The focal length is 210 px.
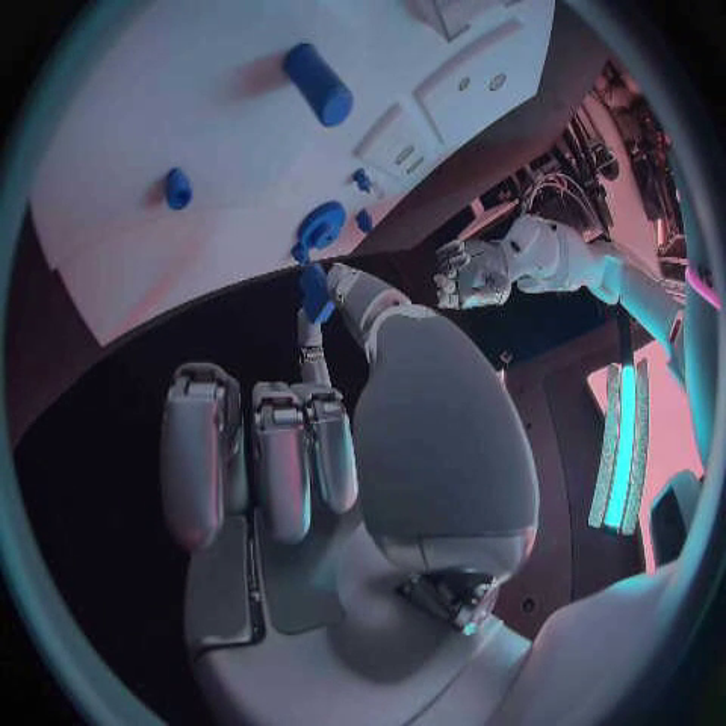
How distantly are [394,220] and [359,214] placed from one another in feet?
0.439

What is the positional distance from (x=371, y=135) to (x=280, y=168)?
0.264 ft

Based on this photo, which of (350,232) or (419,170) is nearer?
(419,170)

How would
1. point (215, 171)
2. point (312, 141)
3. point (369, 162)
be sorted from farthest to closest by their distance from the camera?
point (369, 162)
point (312, 141)
point (215, 171)

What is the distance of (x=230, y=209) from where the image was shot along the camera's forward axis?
0.383 feet

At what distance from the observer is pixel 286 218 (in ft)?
0.572

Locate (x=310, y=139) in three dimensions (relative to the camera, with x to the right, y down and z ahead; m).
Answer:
(-0.032, -0.121, 0.105)

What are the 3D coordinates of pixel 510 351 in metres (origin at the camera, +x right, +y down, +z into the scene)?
(2.028, -0.112, 2.260)

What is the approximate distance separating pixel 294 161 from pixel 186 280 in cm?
12.6

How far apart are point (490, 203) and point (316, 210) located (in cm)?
165.7

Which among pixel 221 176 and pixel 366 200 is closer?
pixel 221 176

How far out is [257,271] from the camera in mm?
226

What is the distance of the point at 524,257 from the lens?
23.3 centimetres

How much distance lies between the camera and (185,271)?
0.430ft

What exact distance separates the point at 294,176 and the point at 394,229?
326 millimetres

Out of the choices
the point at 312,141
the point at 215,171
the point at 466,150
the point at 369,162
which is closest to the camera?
the point at 215,171

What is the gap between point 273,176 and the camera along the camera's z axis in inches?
4.51

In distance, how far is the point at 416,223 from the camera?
0.453 m

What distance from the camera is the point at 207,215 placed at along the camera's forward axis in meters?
0.105

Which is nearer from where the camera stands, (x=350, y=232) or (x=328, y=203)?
(x=328, y=203)

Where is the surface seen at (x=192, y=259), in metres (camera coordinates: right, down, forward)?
(-0.136, -0.068, 0.128)

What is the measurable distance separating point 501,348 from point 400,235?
2.572m

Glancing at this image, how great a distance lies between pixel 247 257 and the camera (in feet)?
0.609
